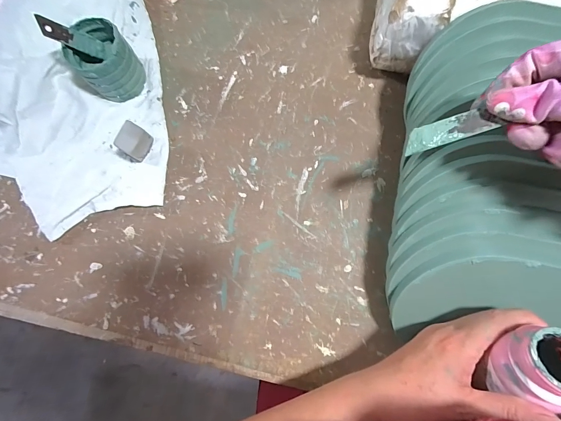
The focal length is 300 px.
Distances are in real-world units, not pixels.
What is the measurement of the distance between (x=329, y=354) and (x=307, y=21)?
41.5cm

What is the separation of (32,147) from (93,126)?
0.07m

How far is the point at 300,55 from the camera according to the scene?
1.269 ft

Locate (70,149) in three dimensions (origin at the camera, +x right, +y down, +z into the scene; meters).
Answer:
(-0.247, -0.071, 0.349)

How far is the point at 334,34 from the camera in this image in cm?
39.1

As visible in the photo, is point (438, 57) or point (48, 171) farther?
point (48, 171)

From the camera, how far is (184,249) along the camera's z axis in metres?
0.34

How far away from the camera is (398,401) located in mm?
230

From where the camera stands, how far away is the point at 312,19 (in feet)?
1.30

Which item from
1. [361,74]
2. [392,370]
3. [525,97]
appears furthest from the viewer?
[361,74]

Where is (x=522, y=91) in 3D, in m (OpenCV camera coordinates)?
(0.154, -0.076, 0.189)

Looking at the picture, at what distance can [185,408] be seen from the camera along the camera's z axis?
124.3cm

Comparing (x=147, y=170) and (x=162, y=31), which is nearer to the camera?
(x=147, y=170)

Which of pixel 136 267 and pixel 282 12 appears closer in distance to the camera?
pixel 136 267

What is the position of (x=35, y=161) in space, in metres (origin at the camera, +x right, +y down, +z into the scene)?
(-0.288, -0.057, 0.349)

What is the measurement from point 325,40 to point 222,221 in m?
0.27

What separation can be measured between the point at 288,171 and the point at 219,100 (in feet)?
0.42

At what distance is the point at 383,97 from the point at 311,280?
0.25 meters

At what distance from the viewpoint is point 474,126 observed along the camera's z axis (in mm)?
208

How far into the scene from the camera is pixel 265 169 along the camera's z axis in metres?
0.36

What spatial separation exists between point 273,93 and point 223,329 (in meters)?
0.29

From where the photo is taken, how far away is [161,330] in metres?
0.33

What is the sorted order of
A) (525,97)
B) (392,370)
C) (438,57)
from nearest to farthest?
(525,97), (392,370), (438,57)
